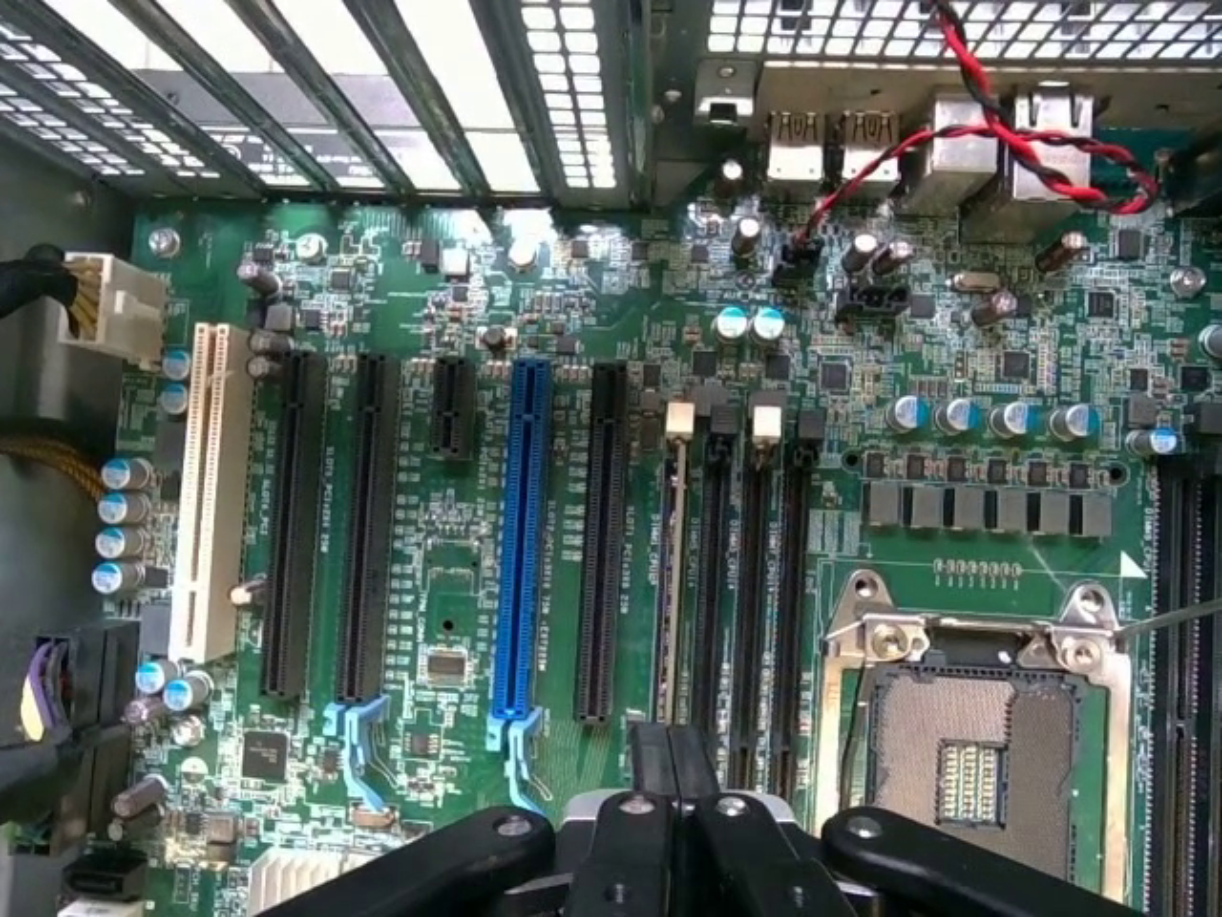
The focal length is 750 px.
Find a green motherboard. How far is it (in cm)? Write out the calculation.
Pixel: (978, 526)
Edges: (243, 560), (1155, 550)
Apparent span = sqrt((1155 - 243)^2 + (560 - 550)^2) = 912 px
Physical span ≈ 23.7 cm
Depth = focal length * physical span / apparent span = 750 * 23.7 / 912 = 19.5 cm
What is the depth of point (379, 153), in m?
0.177
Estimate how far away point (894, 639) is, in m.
0.187
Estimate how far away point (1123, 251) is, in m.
0.190
